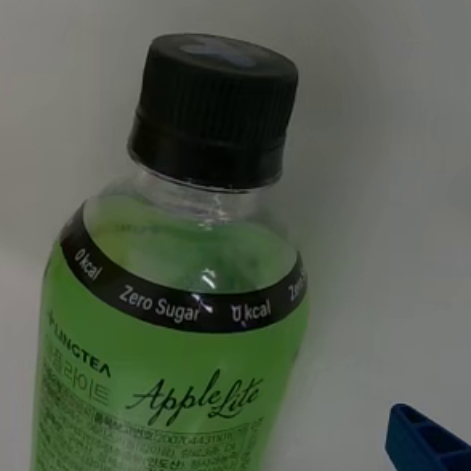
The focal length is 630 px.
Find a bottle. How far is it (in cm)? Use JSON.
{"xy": [170, 334], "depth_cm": 12.3}
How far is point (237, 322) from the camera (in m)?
0.124
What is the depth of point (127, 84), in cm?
16.7
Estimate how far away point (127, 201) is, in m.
0.132
